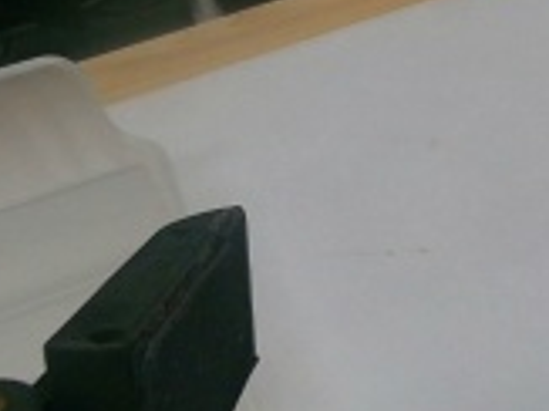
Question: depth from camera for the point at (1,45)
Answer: About 164.3 centimetres from the camera.

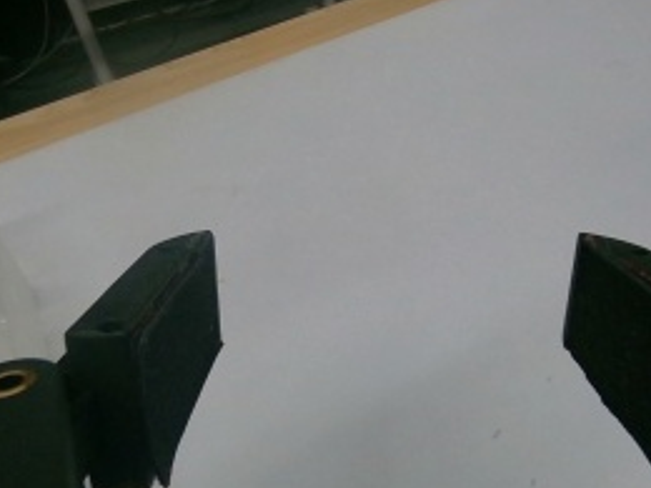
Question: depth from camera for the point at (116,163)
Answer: About 35.8 centimetres from the camera.

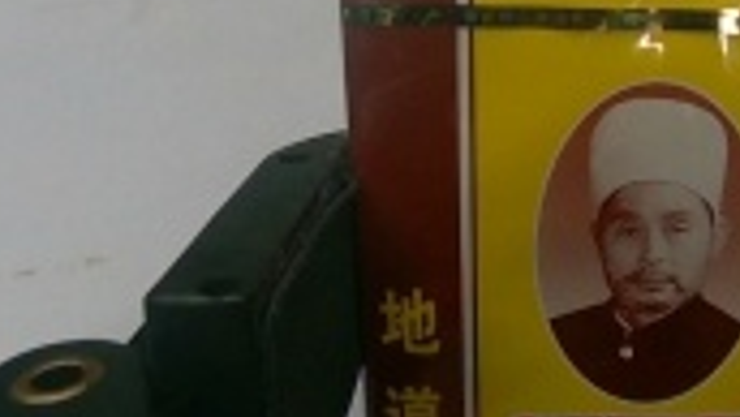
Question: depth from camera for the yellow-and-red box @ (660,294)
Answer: About 8.6 centimetres from the camera.

